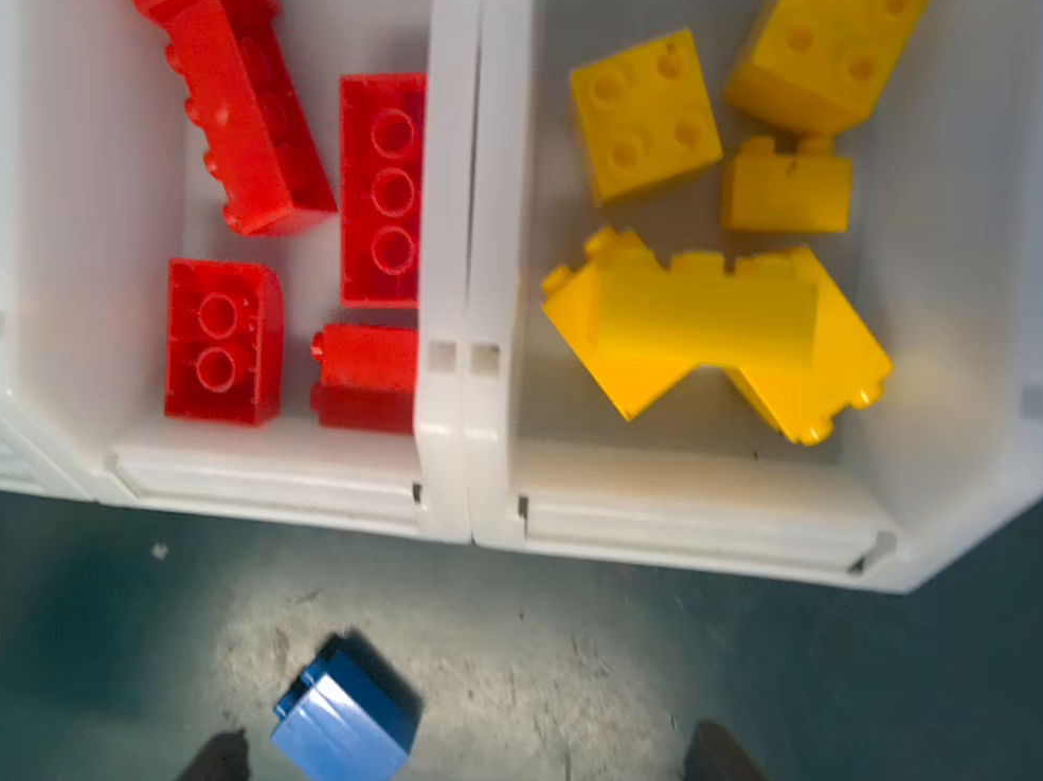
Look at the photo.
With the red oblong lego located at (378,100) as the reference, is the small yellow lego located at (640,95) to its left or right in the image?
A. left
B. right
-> B
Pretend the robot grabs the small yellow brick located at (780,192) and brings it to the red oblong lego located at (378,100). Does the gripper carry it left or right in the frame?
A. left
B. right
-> A
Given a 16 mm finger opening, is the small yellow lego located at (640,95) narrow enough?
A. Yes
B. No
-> B
